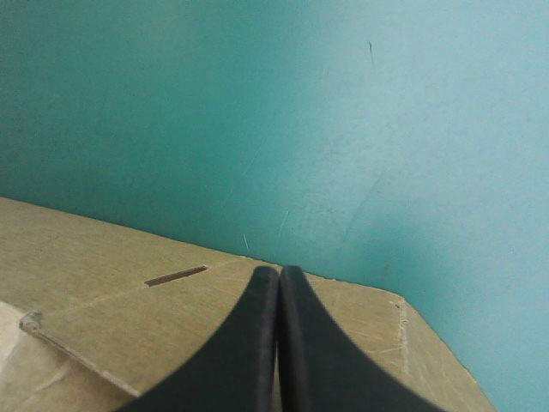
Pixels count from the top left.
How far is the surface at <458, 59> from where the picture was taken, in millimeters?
270 mm.
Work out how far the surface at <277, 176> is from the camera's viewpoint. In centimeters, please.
Maybe 28.8 cm.
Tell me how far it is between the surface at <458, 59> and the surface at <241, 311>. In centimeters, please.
24.2 cm
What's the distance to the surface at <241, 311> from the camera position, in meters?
It's about 0.092 m away.
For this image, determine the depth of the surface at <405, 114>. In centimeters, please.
Close to 27.0 cm.
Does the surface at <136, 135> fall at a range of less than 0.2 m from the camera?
No
